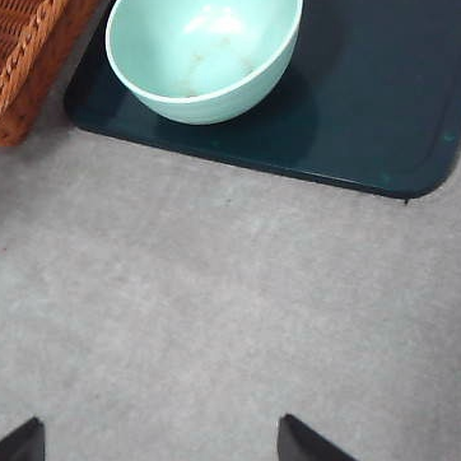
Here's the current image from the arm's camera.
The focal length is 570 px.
Looking at the image, is the bowl located at (x=198, y=56) situated on the gripper's left or right?
With respect to the fingers, the bowl located at (x=198, y=56) is located on the right.
Looking at the image, is the wicker basket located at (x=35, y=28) situated on the gripper's left or right?
With respect to the fingers, the wicker basket is located on the left.
Does pointing the jaws straight at the wicker basket require an upward or a downward shift in the gripper camera image?
Judging by the wrist camera, the tool tip reaches alignment with the wicker basket by moving up.
How far in front of the end effector tip, along its axis, is the wicker basket?
The approach-axis offset between the TCP and the wicker basket is 314 mm.
How far is the bowl located at (x=198, y=56) from me, looking through this camera?
The depth at the bowl located at (x=198, y=56) is 397 mm.
What vertical correction in the tool frame aligns the tool tip with the bowl located at (x=198, y=56)?
The vertical component of the bowl located at (x=198, y=56)'s offset from the gripper axis, in the wrist image, is 83 mm up.
